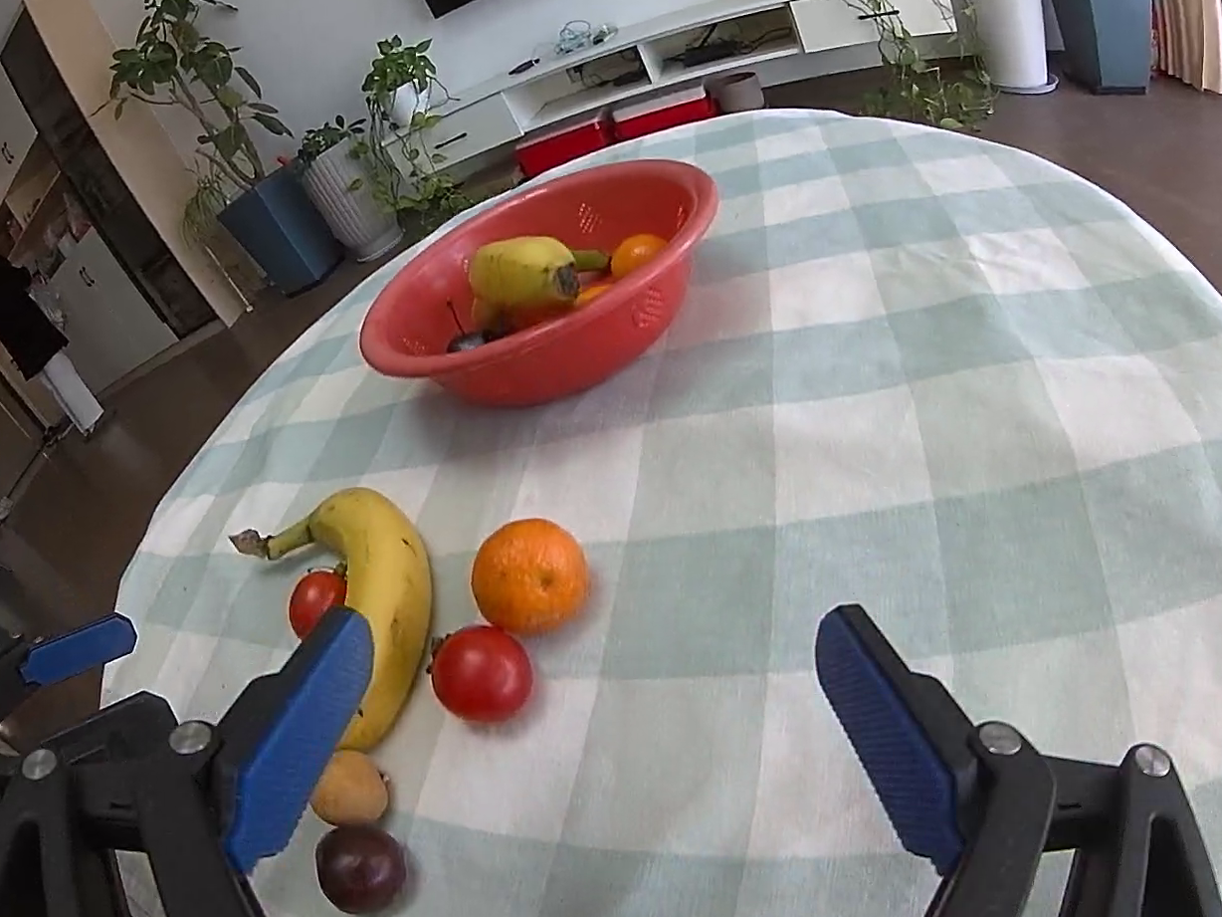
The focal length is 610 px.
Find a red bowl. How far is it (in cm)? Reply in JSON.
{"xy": [651, 313], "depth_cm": 25.3}
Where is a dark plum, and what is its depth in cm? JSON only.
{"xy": [362, 867], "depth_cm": 13.5}
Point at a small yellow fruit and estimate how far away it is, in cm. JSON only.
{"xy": [352, 786], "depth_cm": 15.8}
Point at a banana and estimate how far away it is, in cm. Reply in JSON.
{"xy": [392, 601], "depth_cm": 20.2}
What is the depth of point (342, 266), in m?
2.401
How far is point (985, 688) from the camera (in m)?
0.124
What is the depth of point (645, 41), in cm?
158.1
